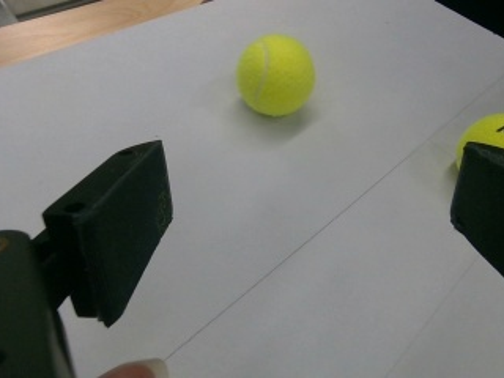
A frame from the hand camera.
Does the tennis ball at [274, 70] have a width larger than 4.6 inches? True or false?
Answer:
False.
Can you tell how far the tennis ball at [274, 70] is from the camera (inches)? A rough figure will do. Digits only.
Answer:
10
